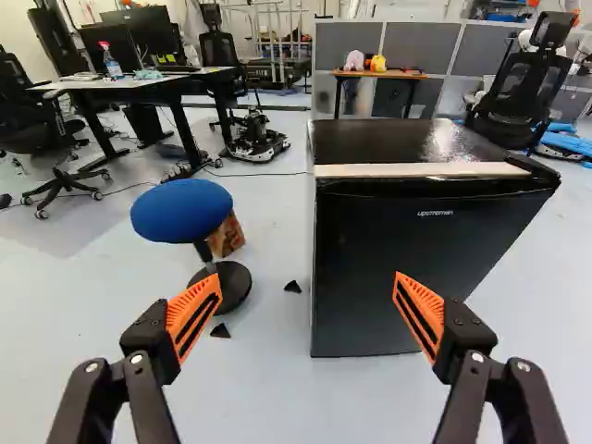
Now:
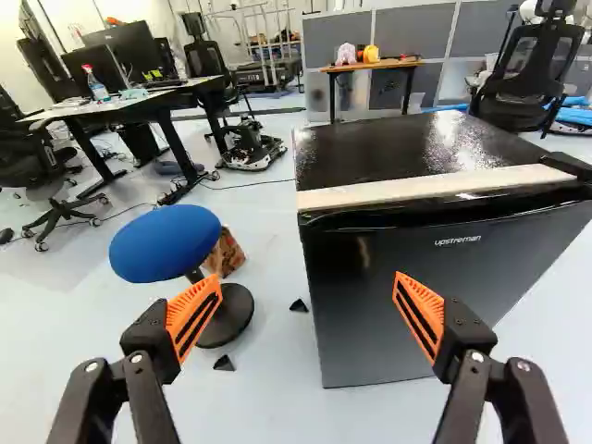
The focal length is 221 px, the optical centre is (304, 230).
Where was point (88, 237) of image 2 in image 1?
[89, 209]
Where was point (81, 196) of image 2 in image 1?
[83, 170]
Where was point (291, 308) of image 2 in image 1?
[286, 288]
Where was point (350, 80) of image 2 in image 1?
[356, 85]
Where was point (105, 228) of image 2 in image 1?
[107, 202]
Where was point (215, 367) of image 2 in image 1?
[211, 334]
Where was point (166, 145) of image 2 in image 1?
[172, 129]
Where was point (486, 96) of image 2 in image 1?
[480, 114]
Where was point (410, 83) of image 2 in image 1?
[412, 95]
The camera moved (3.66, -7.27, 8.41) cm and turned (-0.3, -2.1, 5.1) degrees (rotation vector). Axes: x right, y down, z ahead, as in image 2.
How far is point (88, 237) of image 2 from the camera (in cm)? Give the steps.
Match in image 1: (89, 209)
Lens distortion: small
With the camera's turn undone = (89, 209) rotated by (0.3, 2.1, -5.1) degrees = (103, 227)
Shift in x = 103 - 88 = 15 px
Pixels from centre = 103 - 304 = -201 px
Depth = (focal length * move right - pixels from centre * move ahead) / shift = (221 * 3.66 - (-201) * 8.41) / 15 = (808.86 - (-1690.41)) / 15 = 2499.27 / 15 = 166.6 cm
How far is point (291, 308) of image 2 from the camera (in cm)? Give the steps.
Match in image 1: (286, 288)
Lens distortion: small
With the camera's turn undone = (286, 288) rotated by (0.3, 2.1, -5.1) degrees = (299, 288)
Shift in y = 288 - 308 = -20 px
Pixels from centre = 288 - 230 = 58 px
Depth = (focal length * move down - pixels from centre * move ahead) / shift = (221 * (-7.27) - 58 * 8.41) / (-20) = (-1606.67 - 487.78) / (-20) = -2094.45 / (-20) = 104.7 cm
